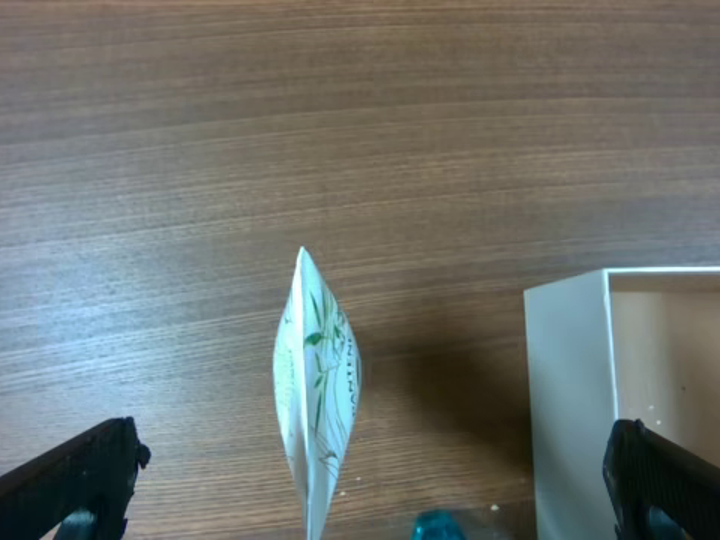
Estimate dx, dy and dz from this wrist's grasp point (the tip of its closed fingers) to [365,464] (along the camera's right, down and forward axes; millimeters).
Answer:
(2, 96, 230)

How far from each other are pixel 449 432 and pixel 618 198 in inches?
8.50

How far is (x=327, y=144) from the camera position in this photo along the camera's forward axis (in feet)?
1.171

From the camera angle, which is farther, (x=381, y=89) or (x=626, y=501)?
(x=381, y=89)

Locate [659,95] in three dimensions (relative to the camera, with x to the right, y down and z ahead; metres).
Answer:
(0.237, -0.138, 0.375)

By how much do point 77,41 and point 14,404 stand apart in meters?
0.259

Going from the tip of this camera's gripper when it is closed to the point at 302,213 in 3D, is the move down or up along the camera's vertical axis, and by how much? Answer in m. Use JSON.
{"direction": "up", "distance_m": 0.074}

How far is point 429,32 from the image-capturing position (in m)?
0.374

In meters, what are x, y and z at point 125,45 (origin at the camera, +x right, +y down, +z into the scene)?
(-0.173, -0.165, 0.362)

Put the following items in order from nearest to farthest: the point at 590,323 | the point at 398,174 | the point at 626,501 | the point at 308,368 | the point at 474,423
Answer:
1. the point at 626,501
2. the point at 308,368
3. the point at 590,323
4. the point at 474,423
5. the point at 398,174

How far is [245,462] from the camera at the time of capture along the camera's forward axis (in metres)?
0.322

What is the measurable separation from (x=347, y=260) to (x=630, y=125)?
24.5 cm

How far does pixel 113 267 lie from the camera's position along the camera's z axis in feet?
1.106

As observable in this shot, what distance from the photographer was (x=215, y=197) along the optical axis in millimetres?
347

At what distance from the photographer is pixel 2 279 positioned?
333 mm

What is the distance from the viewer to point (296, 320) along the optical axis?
141 mm

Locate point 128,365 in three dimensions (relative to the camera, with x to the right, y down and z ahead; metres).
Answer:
(-0.154, 0.064, 0.328)

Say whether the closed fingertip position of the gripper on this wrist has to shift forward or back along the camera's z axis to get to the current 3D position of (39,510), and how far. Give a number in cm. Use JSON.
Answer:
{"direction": "back", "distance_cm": 2.5}

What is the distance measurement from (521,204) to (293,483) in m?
0.253

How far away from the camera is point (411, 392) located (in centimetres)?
33.4

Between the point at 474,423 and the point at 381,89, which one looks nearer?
the point at 474,423

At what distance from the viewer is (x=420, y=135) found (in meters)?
0.361

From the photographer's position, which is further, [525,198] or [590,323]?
[525,198]

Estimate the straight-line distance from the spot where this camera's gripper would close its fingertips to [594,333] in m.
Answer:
0.198

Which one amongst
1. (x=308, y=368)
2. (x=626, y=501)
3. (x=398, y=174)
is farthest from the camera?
(x=398, y=174)

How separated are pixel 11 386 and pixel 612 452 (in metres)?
0.363

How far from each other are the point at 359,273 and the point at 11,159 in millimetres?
256
